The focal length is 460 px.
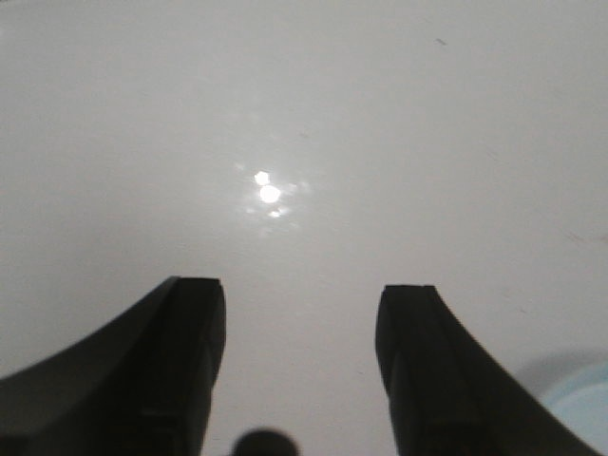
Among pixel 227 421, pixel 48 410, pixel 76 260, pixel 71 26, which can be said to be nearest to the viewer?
pixel 48 410

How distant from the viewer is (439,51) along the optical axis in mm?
451

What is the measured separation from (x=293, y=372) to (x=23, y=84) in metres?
0.414

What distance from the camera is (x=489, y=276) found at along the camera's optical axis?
36.9cm

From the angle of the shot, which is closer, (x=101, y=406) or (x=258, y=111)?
(x=101, y=406)

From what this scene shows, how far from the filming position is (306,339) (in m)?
0.370

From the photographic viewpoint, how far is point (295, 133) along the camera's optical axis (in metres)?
0.439

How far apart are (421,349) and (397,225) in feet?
1.017

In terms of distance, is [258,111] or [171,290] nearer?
[171,290]

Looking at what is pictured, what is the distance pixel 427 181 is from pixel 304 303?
149 mm

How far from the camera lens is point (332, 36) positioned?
472mm

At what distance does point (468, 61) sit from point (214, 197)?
0.271 meters

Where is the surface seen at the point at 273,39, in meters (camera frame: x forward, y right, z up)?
(0.480, -0.033, 0.172)

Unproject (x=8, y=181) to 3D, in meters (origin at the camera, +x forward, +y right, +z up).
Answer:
(0.458, -0.290, 0.024)

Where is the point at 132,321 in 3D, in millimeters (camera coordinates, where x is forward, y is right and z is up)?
(91, -33, -22)

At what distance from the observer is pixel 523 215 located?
384 millimetres

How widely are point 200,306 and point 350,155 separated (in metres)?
0.334

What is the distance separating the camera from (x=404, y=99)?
17.21 inches

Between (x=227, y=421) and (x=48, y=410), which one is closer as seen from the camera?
(x=48, y=410)

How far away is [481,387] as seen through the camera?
7.9cm

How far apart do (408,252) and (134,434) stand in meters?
0.329

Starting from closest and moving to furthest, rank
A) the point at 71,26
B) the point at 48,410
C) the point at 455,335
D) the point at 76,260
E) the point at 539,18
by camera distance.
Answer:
the point at 48,410 < the point at 455,335 < the point at 76,260 < the point at 539,18 < the point at 71,26

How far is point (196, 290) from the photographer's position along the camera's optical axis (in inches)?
4.28
